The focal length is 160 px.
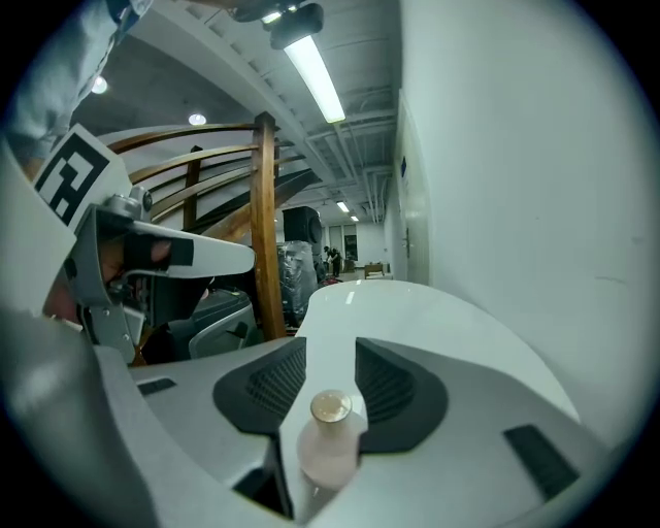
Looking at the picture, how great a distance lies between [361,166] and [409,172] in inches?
49.83

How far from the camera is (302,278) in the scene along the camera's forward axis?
1631mm

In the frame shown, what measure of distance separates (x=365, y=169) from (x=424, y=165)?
1.590 metres

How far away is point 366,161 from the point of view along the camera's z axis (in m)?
2.058

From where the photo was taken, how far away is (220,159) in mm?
1738

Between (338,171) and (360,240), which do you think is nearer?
(338,171)

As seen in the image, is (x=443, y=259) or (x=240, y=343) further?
(x=240, y=343)

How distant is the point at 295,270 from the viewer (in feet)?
5.061

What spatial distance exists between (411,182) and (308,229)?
5.013 ft

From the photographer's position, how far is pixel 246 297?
34.99 inches

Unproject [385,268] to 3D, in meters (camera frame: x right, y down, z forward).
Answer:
(1.435, 0.146, 4.003)

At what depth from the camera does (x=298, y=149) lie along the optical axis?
5.294ft

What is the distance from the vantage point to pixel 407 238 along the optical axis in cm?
153.6

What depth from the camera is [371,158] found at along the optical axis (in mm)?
1982

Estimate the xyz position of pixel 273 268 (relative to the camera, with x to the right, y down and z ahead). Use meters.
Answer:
(-0.441, 0.042, 1.157)

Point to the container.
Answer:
(331, 438)

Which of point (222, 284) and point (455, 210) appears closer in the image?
point (455, 210)

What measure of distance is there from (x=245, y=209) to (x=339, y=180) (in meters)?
2.078
